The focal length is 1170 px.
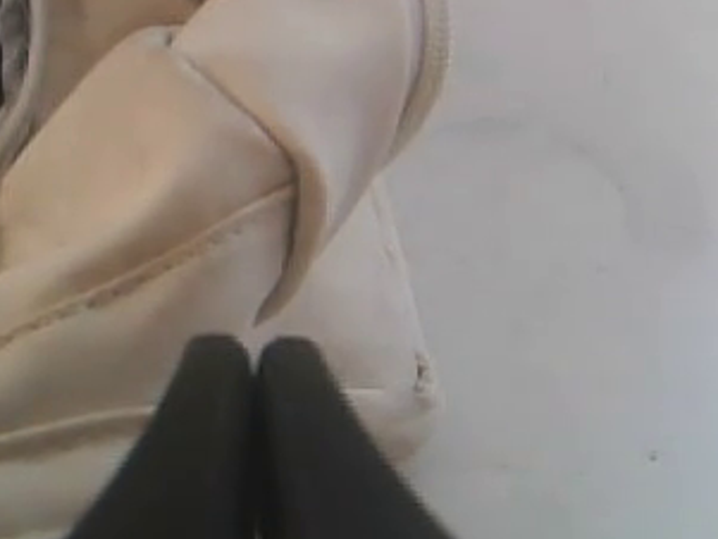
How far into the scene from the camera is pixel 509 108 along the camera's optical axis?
1.389ft

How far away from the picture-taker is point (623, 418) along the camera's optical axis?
0.322m

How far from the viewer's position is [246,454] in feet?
0.317

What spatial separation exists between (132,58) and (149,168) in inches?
1.10

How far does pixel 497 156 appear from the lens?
15.84 inches

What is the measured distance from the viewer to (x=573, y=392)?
12.88 inches

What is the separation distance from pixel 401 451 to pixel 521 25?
21.8 cm

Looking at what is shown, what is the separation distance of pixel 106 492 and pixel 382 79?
0.389ft

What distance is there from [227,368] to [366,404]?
0.215 meters

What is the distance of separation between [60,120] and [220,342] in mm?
89

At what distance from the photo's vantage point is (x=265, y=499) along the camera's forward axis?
9.9 centimetres

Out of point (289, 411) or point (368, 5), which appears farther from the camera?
point (368, 5)

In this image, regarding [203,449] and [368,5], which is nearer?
[203,449]

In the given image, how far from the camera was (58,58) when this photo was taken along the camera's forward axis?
21.2 centimetres

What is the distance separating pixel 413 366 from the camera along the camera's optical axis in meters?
0.333

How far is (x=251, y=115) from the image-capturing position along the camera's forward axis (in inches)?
6.89

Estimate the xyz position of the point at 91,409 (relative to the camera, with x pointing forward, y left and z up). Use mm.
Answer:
(157, 35, -18)

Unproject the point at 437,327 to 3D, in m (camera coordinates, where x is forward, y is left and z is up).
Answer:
(0.343, -0.022, -0.016)

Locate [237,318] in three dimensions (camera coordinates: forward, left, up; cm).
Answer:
(17.2, 1.8, -0.7)

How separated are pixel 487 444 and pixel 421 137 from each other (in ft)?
0.431

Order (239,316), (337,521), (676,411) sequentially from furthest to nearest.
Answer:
(676,411)
(239,316)
(337,521)

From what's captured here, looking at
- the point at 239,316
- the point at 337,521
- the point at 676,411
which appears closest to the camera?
the point at 337,521

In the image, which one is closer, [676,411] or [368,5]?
[368,5]
